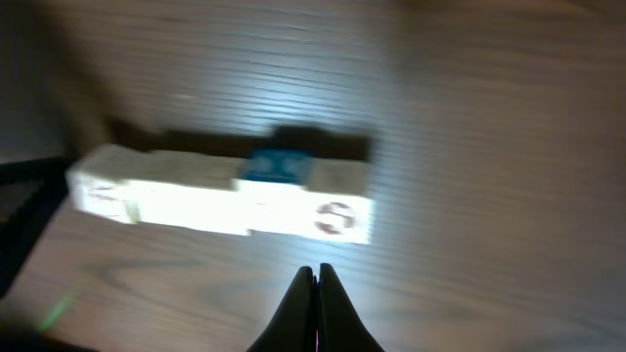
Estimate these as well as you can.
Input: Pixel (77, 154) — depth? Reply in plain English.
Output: Looking through the camera, pixel (77, 154) is about 19.2 cm away.
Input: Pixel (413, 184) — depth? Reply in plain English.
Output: Looking through the camera, pixel (413, 184) is about 16.6 cm away.
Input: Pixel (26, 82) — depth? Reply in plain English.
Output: Looking through the camera, pixel (26, 82) is about 17.0 cm away.
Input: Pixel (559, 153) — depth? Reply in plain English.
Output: Looking through the camera, pixel (559, 153) is about 14.3 cm away.
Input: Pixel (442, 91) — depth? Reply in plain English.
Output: Looking through the camera, pixel (442, 91) is about 13.7 cm away.
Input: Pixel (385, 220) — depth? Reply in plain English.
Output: Looking through the camera, pixel (385, 220) is about 18.2 cm away.
